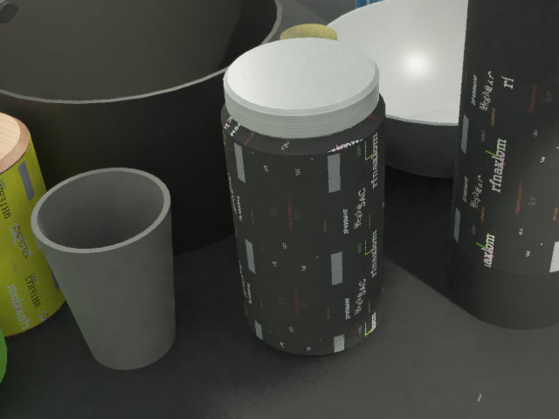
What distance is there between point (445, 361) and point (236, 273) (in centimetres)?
13.7

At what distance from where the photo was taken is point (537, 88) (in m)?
0.363

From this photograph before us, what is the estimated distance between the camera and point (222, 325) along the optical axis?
46.9cm

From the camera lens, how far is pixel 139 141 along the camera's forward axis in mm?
463

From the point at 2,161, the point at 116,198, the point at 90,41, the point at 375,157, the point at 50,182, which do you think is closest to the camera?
the point at 375,157

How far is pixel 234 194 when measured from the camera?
40.2cm

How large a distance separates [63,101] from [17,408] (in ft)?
0.532

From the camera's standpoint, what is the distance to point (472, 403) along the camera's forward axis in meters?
0.415

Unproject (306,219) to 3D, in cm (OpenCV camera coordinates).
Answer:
(1.2, 0.5, 38.3)

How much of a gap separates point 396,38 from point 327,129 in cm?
30.1

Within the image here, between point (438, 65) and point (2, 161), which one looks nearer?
point (2, 161)

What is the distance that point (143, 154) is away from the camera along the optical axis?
46.8cm

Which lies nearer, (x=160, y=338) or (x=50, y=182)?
(x=160, y=338)

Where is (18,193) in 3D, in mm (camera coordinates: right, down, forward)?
(-133, -8, 428)

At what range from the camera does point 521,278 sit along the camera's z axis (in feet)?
1.410

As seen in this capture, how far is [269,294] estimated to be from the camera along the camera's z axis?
0.421 meters

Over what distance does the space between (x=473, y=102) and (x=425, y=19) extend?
0.260 meters
